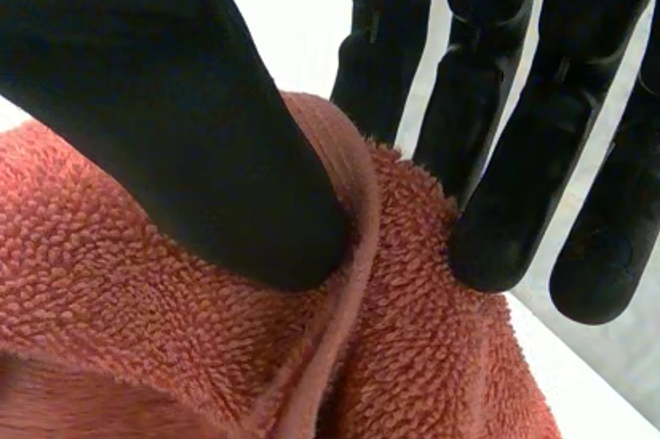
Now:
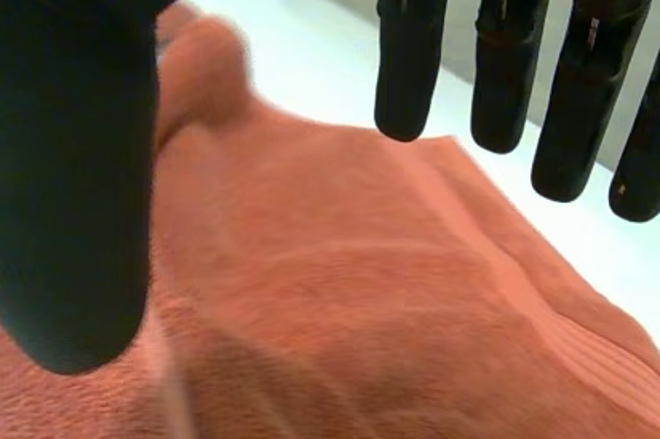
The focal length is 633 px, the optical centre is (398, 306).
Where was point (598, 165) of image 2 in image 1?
[596, 376]
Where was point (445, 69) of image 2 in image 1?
hidden
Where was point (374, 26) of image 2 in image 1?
hidden
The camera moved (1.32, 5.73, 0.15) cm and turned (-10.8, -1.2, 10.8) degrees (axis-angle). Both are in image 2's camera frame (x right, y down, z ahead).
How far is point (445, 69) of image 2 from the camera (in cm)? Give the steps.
Same point in image 1: hidden, so can't triangulate
Estimated depth ≈ 77.7 cm
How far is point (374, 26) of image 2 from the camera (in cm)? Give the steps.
Same point in image 1: hidden, so can't triangulate
Estimated depth ≈ 83.0 cm
